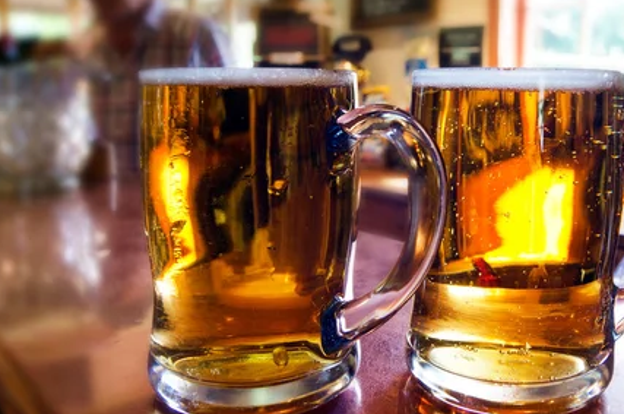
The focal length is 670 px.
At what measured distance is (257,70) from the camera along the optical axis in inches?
13.8

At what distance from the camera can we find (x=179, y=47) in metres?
1.79

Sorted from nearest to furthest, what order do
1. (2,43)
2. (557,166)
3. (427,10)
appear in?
(557,166) < (427,10) < (2,43)

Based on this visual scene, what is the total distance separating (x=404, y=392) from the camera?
0.38m

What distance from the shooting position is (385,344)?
0.47m

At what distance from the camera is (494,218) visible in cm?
36

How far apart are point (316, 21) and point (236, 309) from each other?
25.5 inches

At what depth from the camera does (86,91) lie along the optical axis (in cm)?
134

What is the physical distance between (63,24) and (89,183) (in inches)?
60.4

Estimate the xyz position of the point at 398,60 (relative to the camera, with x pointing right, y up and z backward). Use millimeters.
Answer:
(106, 179, -812)

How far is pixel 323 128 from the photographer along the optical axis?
0.36 m

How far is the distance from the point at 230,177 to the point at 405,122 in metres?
0.09

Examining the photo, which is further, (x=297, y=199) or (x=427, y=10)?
(x=427, y=10)

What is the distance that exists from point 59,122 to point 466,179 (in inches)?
43.6

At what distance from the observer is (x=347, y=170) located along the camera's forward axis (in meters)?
0.37

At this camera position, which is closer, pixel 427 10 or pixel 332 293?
pixel 332 293

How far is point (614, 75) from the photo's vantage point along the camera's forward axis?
35 cm

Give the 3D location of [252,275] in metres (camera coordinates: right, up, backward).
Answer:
(-0.03, -0.04, -0.36)

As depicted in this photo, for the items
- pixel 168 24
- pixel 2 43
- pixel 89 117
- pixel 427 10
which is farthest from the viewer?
pixel 2 43

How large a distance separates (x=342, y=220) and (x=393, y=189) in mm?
514

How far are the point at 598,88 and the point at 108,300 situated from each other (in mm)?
433

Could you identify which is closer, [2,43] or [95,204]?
[95,204]

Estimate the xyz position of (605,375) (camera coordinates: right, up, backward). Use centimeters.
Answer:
(16, -9, -37)
